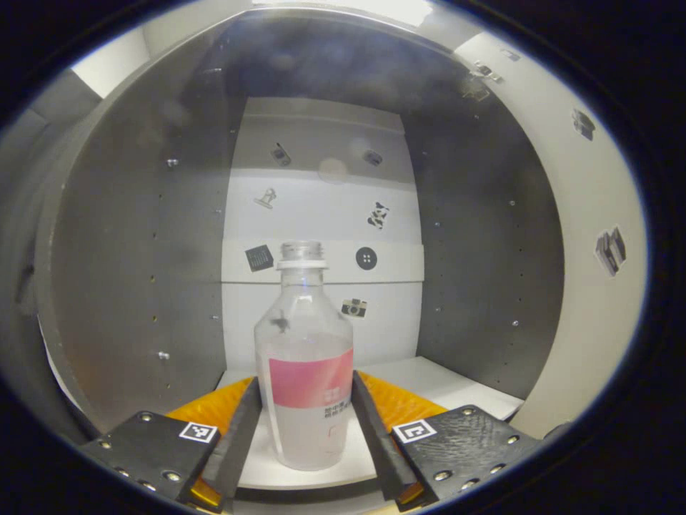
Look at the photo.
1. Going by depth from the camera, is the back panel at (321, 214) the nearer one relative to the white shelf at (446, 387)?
No
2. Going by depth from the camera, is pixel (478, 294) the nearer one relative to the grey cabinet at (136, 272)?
No
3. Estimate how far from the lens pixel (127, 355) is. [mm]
Approximately 74 mm
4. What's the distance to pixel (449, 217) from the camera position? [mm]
Approximately 377 mm
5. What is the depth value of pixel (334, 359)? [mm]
Approximately 103 mm
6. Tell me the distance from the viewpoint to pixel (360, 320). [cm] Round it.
Approximately 40 cm
